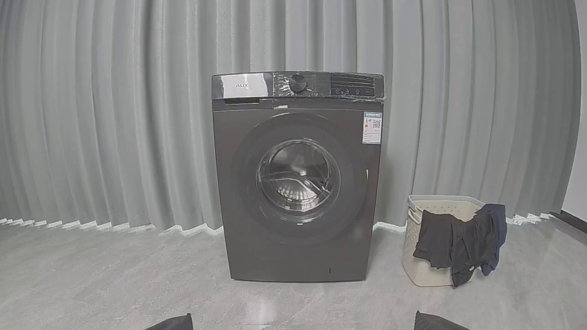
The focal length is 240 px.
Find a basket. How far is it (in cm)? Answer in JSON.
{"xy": [424, 276], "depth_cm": 92.1}
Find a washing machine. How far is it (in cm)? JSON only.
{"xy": [297, 137], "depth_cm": 79.7}
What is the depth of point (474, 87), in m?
1.250
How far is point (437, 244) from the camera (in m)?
0.812
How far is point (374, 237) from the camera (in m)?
1.402
